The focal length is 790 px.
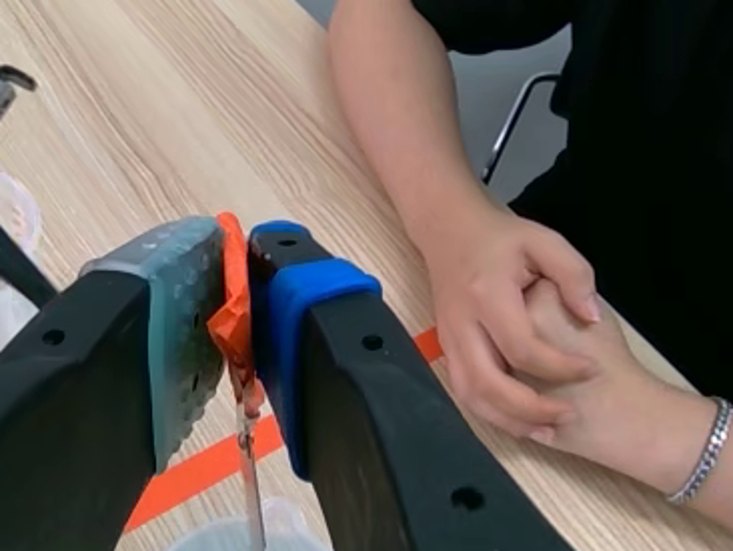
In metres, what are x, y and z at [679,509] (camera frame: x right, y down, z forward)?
(0.180, 0.135, 0.471)

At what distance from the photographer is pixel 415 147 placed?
1.780ft

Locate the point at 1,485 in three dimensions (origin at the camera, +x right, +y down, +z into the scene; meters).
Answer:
(-0.033, 0.019, 0.069)

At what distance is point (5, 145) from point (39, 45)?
0.117 meters

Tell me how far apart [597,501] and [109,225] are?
35.0 cm

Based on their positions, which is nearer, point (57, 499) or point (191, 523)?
point (57, 499)

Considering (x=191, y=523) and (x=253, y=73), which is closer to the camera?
(x=191, y=523)

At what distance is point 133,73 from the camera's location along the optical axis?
61.2 centimetres

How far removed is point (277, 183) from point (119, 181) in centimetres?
11.3

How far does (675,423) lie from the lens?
0.440 metres

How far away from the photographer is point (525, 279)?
46.1 centimetres

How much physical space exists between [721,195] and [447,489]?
0.563 meters

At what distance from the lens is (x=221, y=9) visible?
0.683 meters

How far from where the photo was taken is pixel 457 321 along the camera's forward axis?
1.513 feet

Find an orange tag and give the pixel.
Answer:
[225, 325]

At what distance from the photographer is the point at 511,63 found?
2.896ft

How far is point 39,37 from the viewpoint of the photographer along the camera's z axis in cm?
61.7

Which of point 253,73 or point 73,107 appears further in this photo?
point 253,73
